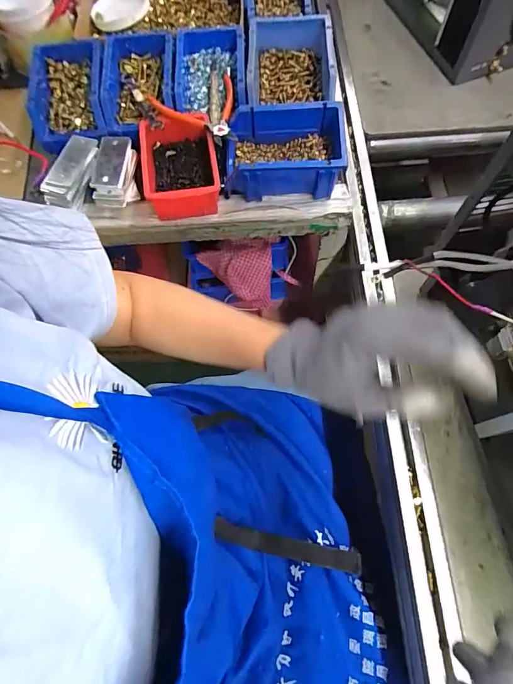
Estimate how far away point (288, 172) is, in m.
0.507
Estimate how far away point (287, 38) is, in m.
0.557
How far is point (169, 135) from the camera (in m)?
0.530
